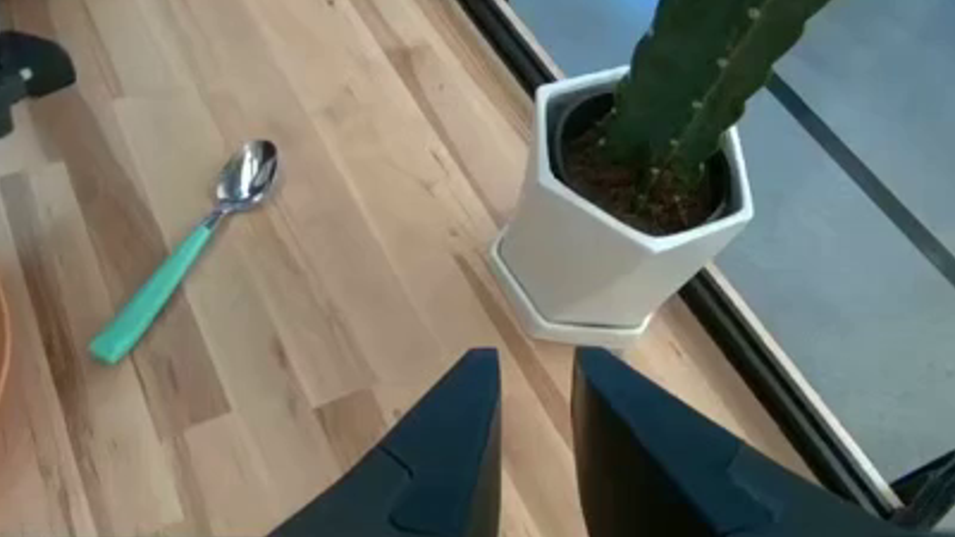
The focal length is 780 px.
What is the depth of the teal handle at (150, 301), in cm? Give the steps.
Physical size: about 11.1 cm
Edge pixels: (99, 359), (211, 235)
Apparent size = sqrt((211 - 99)^2 + (359 - 235)^2) = 167 px
Distance = focal length * physical size / apparent size = 780 * 11.1 / 167 = 51.8 cm
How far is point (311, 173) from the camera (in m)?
0.592
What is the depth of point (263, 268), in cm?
53.7
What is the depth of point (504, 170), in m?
0.627
